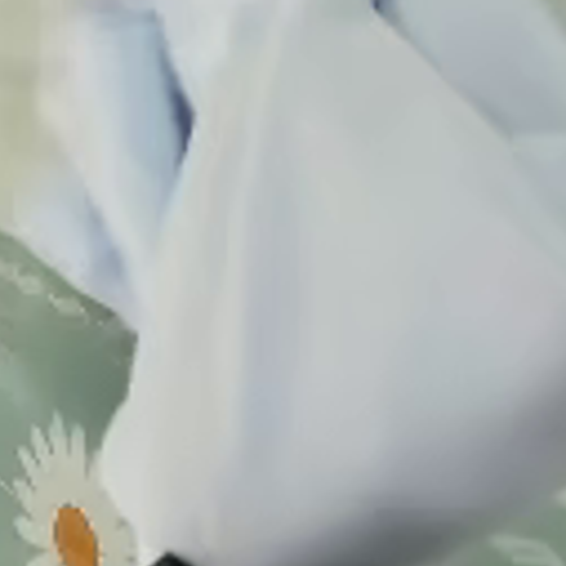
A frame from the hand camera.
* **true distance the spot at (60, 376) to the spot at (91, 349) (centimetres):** 3.5
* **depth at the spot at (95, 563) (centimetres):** 47.0
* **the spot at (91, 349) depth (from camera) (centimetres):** 44.6
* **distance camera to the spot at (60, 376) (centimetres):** 47.0
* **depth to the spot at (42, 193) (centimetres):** 45.7
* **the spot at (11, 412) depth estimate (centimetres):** 51.2
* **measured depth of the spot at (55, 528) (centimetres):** 49.5
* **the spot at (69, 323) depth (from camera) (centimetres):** 45.7
